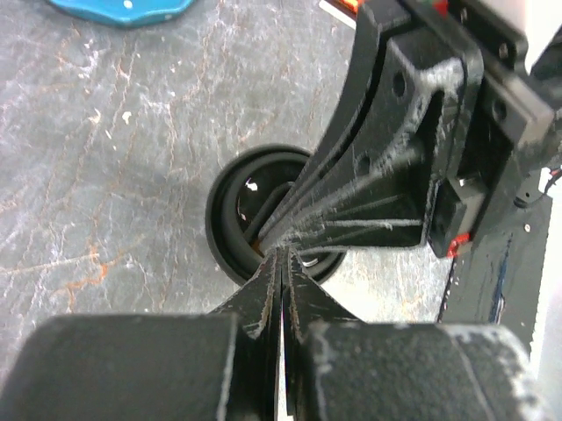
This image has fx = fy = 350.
A straight line from the lid seen at (230, 220) to the point at (75, 63) would be 235 mm long.
The camera depth at the lid seen at (230, 220) is 185 mm.
Out of the point at (253, 228) and the point at (458, 45), closest to the camera is the point at (458, 45).
